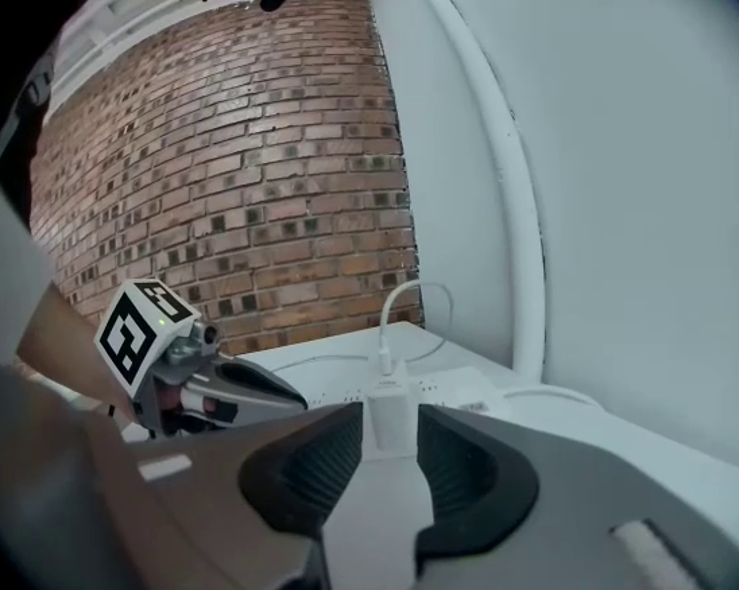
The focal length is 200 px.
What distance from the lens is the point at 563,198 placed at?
0.156m

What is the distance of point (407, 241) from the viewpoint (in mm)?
599

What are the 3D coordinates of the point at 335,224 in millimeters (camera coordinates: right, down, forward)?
(-99, -201, 564)

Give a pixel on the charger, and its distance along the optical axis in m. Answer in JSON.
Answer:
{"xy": [391, 416], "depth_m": 0.119}

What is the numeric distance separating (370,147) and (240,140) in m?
0.401

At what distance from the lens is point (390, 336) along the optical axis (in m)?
0.501

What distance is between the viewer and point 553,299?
0.191 meters

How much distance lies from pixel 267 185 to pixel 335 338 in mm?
475

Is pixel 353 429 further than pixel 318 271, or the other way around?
pixel 318 271

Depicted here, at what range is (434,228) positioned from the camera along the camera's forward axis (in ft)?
1.543

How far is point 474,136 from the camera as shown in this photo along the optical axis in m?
0.264

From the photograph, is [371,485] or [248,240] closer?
[371,485]

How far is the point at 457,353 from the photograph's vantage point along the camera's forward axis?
336 millimetres

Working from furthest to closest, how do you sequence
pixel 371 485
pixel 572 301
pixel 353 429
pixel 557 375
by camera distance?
pixel 557 375 → pixel 572 301 → pixel 371 485 → pixel 353 429

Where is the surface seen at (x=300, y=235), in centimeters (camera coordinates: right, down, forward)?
(-19.5, -16.8, 55.2)

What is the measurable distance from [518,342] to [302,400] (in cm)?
26.7

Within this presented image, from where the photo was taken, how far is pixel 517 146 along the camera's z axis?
18.2 centimetres

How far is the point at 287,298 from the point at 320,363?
0.809 ft
